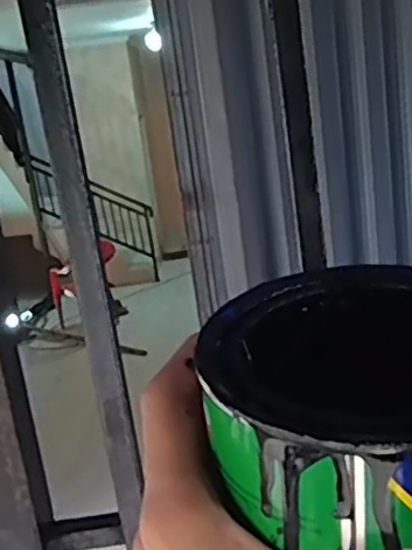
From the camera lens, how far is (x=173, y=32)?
5.640 feet

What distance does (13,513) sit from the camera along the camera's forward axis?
0.39 m

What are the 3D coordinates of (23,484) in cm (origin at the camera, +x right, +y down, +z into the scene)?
(-9.8, 11.3, 39.2)

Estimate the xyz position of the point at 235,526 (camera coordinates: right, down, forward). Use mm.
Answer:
(8, 66, 186)

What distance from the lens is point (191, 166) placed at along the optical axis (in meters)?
1.85

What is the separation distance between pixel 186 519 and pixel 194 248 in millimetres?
1770

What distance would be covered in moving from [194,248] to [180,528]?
69.69 inches

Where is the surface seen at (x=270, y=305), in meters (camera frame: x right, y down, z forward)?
(0.021, 0.010, 0.228)

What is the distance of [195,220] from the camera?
1.92 m

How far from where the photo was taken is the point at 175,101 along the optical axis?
1786 millimetres

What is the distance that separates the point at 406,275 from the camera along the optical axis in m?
0.24

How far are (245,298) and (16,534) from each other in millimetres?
243

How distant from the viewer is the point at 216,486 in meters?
0.19

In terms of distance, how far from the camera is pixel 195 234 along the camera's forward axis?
1.94m

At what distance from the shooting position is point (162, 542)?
187 mm
